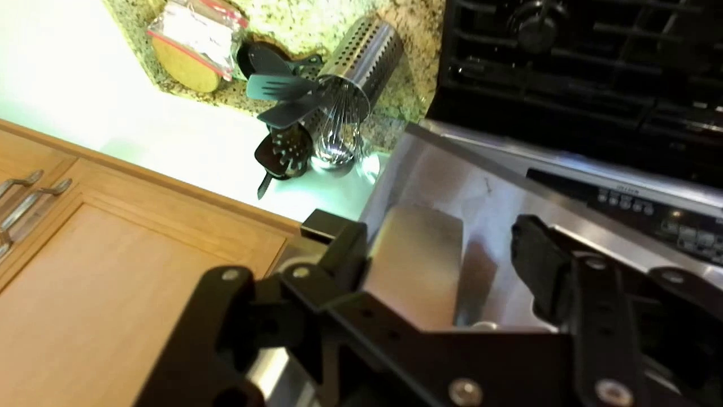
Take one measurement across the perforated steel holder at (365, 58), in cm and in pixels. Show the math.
Actual size ≈ 11.3 cm
Edges: (337, 46), (387, 81)
Size in pixels = sqrt((387 - 337)^2 + (81 - 46)^2) = 61 px
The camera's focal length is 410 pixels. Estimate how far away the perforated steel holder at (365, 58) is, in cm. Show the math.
Distance = focal length * actual size / size in pixels = 410 * 11.3 / 61 = 76.0 cm
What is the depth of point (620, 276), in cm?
11.3
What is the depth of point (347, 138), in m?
0.822
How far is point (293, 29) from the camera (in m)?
0.936
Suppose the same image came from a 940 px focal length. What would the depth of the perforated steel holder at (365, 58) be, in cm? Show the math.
Distance = focal length * actual size / size in pixels = 940 * 11.3 / 61 = 174.1 cm
